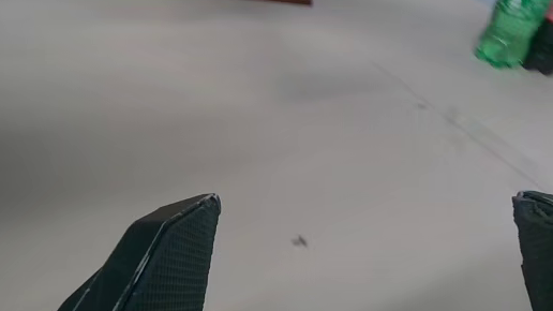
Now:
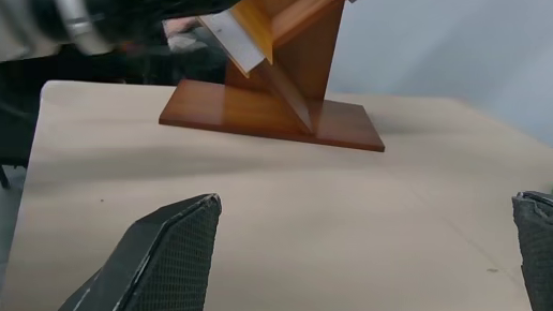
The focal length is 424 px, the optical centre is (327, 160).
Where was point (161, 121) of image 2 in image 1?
out of view
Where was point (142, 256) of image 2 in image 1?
on the gripper
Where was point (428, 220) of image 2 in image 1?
[359, 64]
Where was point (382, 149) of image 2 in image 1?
[309, 2]
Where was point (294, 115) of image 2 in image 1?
out of view
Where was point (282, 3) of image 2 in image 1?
out of view
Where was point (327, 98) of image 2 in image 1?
out of view
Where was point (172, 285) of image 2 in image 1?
on the gripper
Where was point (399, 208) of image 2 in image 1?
[329, 55]
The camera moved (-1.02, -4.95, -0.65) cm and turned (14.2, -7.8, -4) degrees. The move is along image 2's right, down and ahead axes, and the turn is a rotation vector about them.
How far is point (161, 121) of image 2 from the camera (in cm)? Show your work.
Match in image 1: out of view, so can't triangulate
Depth: about 56.2 cm
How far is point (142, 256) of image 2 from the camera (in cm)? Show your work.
Match in image 1: it moves with the camera, so can't triangulate
Depth: about 6.9 cm
